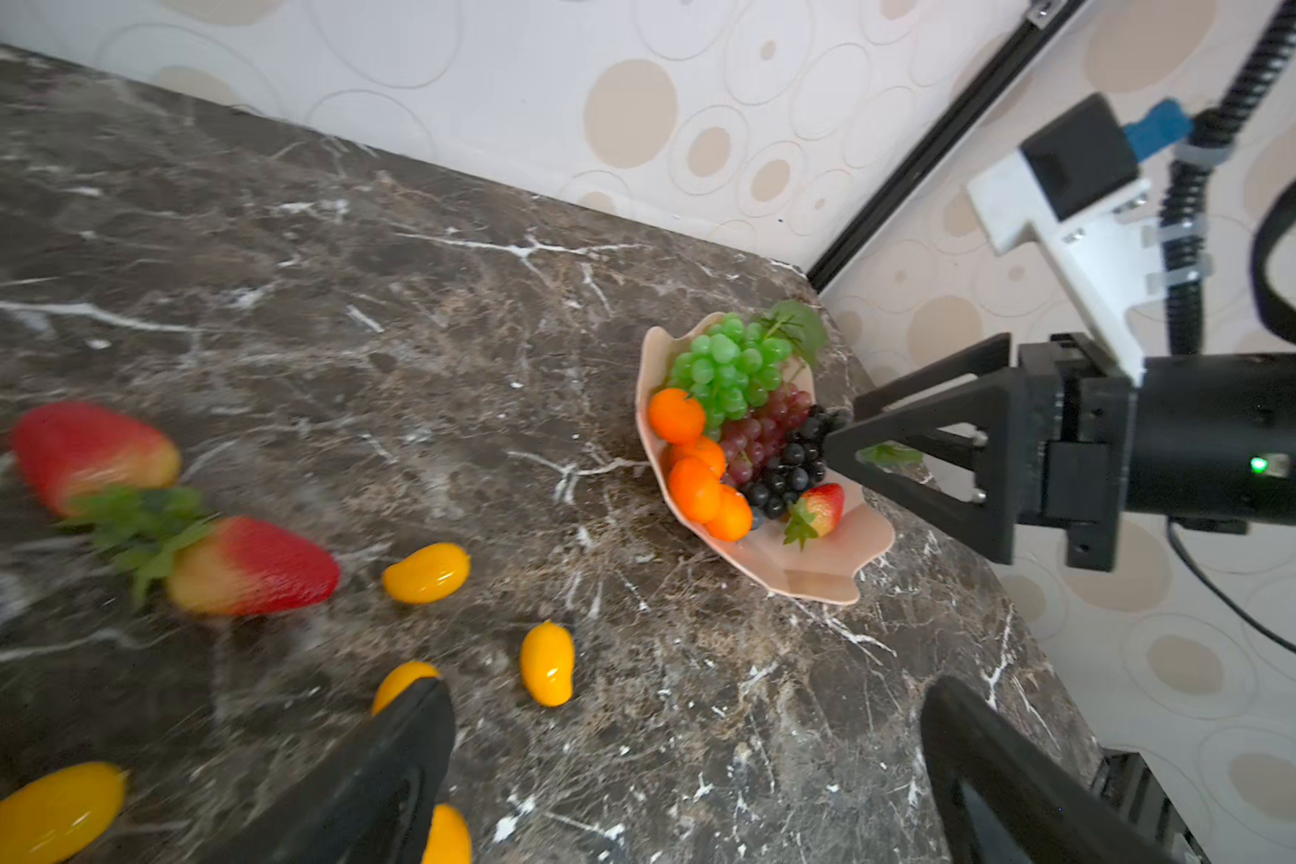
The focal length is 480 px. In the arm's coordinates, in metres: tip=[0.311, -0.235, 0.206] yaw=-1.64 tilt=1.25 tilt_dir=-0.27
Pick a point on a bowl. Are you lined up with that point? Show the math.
Bowl: pixel (813, 574)
Going straight down, the gripper lands at: (464, 815)
Offset right in the image ≈ 0.212 m
Offset up in the image ≈ 0.146 m
Image right, in the arm's axes = (cos(yaw), sin(yaw)) = (cos(-1.64), sin(-1.64)) = (-0.069, -0.998)
Image up, in the arm's axes = (-sin(yaw), cos(yaw)) = (0.998, -0.069)
Move = offset right * image right + offset up * image up = 0.212 * (-0.069, -0.998) + 0.146 * (0.998, -0.069) = (0.131, -0.222) m
New position = tip + move = (0.311, -0.235) + (0.131, -0.222) = (0.442, -0.457) m
Length of the move = sqrt(0.131^2 + (-0.222)^2) = 0.258 m
Lined up (within 0.02 m)? 0.258 >= 0.02, so no
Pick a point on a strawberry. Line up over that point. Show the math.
Strawberry: pixel (818, 511)
Going straight down, the gripper lands at: (464, 815)
Offset right in the image ≈ 0.214 m
Offset up in the image ≈ 0.191 m
Image right, in the arm's axes = (cos(yaw), sin(yaw)) = (cos(-1.64), sin(-1.64)) = (-0.069, -0.998)
Image up, in the arm's axes = (-sin(yaw), cos(yaw)) = (0.998, -0.069)
Move = offset right * image right + offset up * image up = 0.214 * (-0.069, -0.998) + 0.191 * (0.998, -0.069) = (0.176, -0.227) m
New position = tip + move = (0.311, -0.235) + (0.176, -0.227) = (0.487, -0.462) m
Length of the move = sqrt(0.176^2 + (-0.227)^2) = 0.287 m
Lined up before moving (within 0.02 m)? 0.287 >= 0.02, so no
